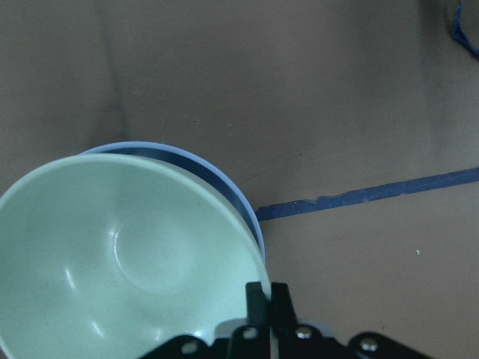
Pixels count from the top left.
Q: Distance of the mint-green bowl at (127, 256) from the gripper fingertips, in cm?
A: 9.2
